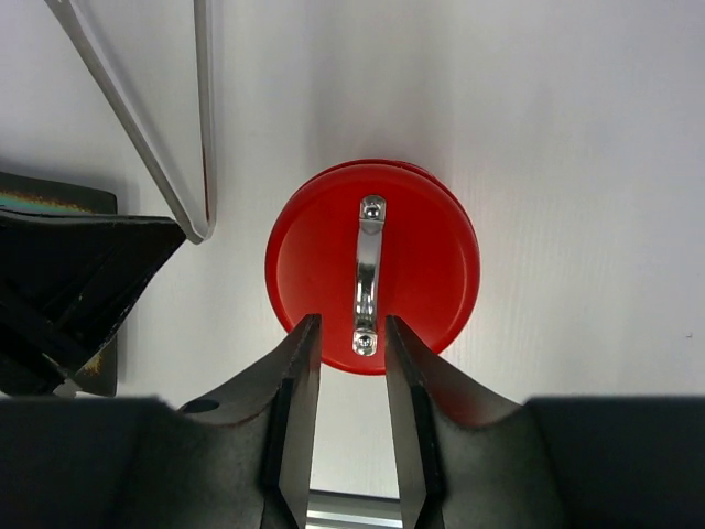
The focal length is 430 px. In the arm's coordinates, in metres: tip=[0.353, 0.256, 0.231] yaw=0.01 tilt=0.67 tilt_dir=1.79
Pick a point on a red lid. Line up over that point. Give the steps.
Red lid: at (430, 267)
Going straight down, the gripper lands at: (368, 293)
Offset right in the picture ≈ 0.027 m
Offset up in the picture ≈ 0.009 m
Picture right, in the arm's axes = (cos(yaw), sin(yaw)) = (cos(0.01), sin(0.01)) = (1.000, 0.010)
Picture up, in the arm's axes = (-sin(yaw), cos(yaw)) = (-0.010, 1.000)
Move = offset right × picture right + offset up × picture up = 0.027 × (1.000, 0.010) + 0.009 × (-0.010, 1.000) = (0.027, 0.009) m
Goal = tip + move = (0.353, 0.256) + (0.027, 0.009) = (0.380, 0.265) m
Length of the move = √(0.027² + 0.009²) = 0.028 m
Lined up already (within 0.02 m)? 0.028 ≥ 0.02, so no
